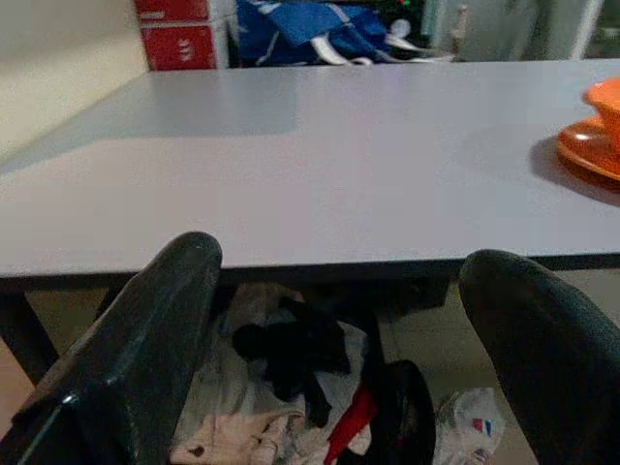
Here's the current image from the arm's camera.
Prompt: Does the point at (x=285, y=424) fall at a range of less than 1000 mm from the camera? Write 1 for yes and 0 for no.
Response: 1

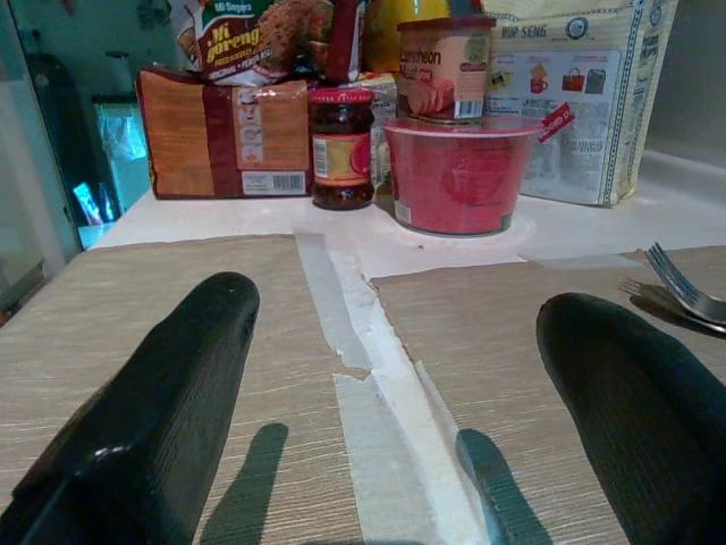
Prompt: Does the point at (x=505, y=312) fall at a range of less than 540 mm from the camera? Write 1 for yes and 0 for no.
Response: 1

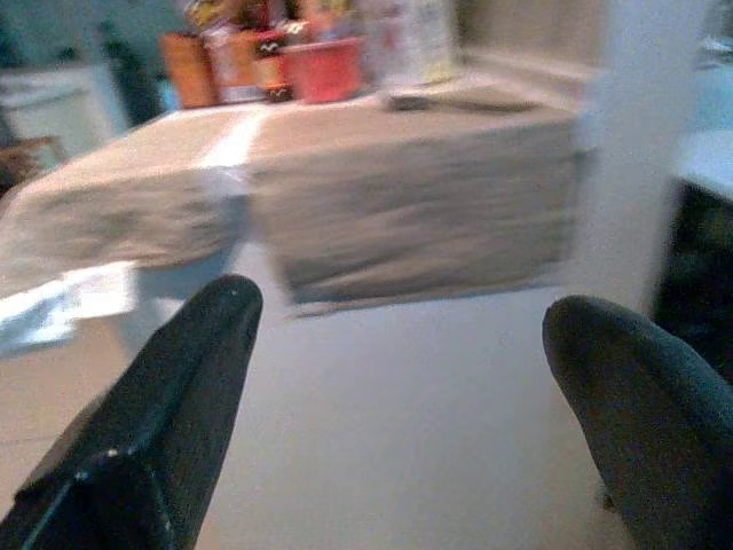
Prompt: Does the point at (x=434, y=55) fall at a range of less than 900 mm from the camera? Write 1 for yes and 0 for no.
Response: 1

